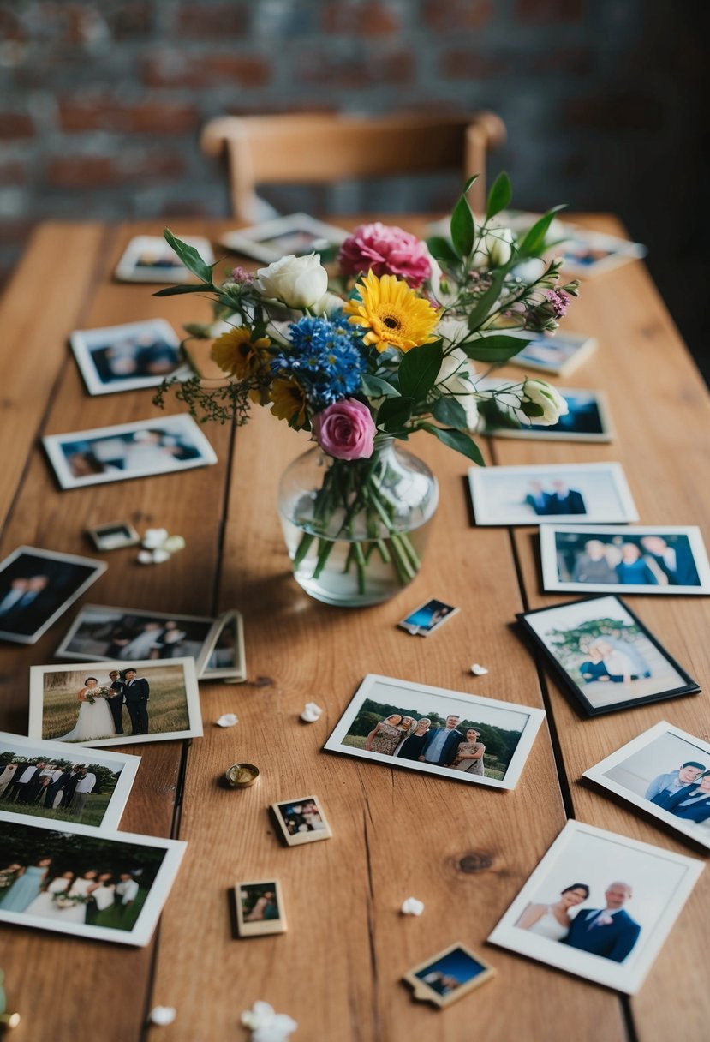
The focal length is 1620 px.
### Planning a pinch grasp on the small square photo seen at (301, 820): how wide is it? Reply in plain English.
3.2 cm wide.

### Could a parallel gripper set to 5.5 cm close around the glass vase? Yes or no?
No

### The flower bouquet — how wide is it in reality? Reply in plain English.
Approximately 26.4 cm.

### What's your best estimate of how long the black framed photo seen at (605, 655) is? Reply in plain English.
Maybe 12.8 cm.

